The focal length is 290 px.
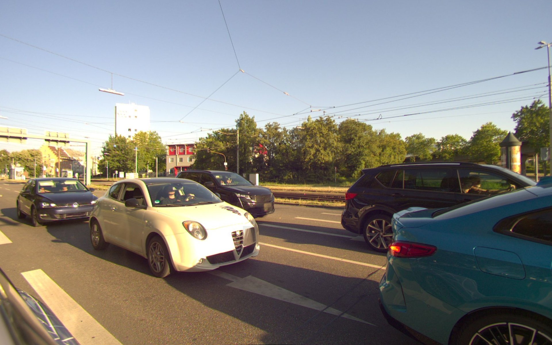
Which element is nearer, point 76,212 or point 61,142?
point 76,212

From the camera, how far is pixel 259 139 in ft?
181

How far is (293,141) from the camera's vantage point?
191ft

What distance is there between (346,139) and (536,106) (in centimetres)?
4202

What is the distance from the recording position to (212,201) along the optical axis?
510 cm

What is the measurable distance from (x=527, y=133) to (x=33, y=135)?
83.5 m

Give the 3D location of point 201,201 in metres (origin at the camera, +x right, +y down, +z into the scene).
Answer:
(-1.21, 0.51, 4.95)

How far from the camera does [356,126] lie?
48.9 metres

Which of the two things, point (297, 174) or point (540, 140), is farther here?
point (540, 140)

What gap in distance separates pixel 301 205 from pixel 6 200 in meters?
18.9

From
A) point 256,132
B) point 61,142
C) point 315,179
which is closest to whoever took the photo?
point 61,142

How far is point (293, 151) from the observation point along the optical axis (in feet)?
201

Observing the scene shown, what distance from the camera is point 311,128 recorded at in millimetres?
46686

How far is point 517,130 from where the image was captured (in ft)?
195

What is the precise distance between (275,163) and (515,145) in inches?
1367

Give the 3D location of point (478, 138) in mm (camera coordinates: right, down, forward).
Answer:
(52449, -8224, 72748)

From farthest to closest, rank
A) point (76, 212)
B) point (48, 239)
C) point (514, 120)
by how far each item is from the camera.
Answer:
1. point (514, 120)
2. point (76, 212)
3. point (48, 239)

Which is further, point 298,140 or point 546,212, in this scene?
point 298,140

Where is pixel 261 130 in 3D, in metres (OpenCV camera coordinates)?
(-2.01, -7.81, 56.09)

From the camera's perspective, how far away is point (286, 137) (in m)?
58.9

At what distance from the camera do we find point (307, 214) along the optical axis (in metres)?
10.8

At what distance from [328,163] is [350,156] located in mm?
4095

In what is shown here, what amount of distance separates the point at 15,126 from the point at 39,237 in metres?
34.6
